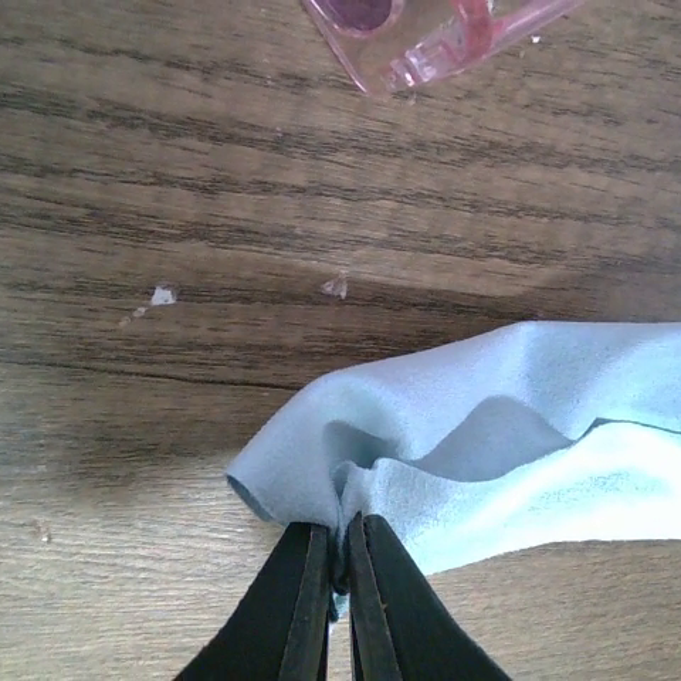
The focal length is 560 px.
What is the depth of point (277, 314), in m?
0.110
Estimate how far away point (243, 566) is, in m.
0.124
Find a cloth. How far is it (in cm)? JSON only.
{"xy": [529, 433], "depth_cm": 10.9}
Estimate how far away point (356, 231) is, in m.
0.110
